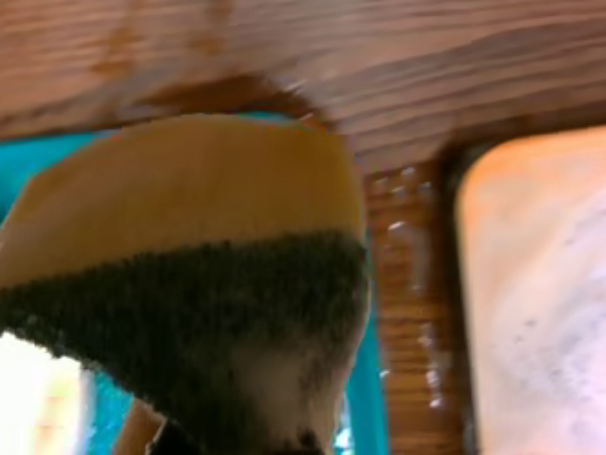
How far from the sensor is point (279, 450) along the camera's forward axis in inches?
2.79

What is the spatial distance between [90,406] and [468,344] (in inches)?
6.92

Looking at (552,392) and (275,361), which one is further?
(552,392)

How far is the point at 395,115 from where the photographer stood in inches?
10.12

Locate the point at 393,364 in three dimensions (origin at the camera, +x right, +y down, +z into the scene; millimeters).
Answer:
(42, 64, 286)

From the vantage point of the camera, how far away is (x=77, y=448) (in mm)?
275

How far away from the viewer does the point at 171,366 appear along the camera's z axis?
0.07 meters

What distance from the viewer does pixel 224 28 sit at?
0.24 metres

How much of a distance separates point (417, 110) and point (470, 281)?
77 mm

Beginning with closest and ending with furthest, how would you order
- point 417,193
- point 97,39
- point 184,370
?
point 184,370
point 97,39
point 417,193

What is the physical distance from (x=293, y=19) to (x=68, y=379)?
0.19 metres

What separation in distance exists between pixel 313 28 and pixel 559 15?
0.333 feet

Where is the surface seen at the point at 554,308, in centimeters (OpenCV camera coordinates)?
(10.9, 3.5, 27.4)

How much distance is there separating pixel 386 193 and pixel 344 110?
0.136 ft

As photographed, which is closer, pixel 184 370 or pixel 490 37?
pixel 184 370

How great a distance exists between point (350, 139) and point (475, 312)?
94mm

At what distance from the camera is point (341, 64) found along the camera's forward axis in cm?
24.9

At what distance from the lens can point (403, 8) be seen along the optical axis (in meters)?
0.25

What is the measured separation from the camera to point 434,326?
0.28 metres

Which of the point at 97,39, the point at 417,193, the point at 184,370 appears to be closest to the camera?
the point at 184,370

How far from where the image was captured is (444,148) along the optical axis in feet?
0.86

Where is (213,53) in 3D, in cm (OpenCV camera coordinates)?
(-3.8, -7.3, 24.3)
